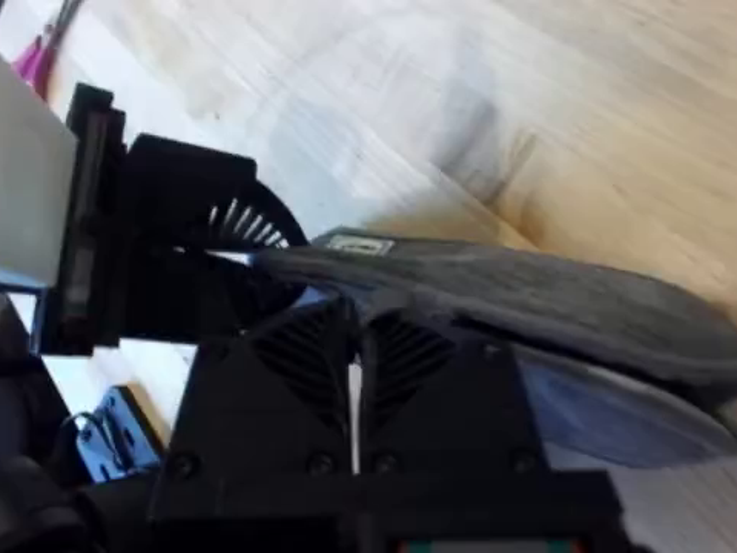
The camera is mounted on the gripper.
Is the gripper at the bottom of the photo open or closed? It is nearly closed, with a narrow gap between its fingers.
Find the distance between the pouch @ <542, 314> and the camera. Measure in mm. 194
Depth reading at pixel <274, 166> in mm? 391
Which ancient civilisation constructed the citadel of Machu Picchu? The Inca civilisation
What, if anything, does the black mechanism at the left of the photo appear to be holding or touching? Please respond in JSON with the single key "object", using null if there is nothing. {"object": "grey fabric item"}
Kindly provide the distance between pixel <131, 97> and the pouch @ <542, 314>. Measure in mm. 421
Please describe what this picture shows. The picture shows a black robotic gripper in the foreground and another black gripping mechanism at the left, beside a grey fabric item with a bluish part on a light wooden surface.
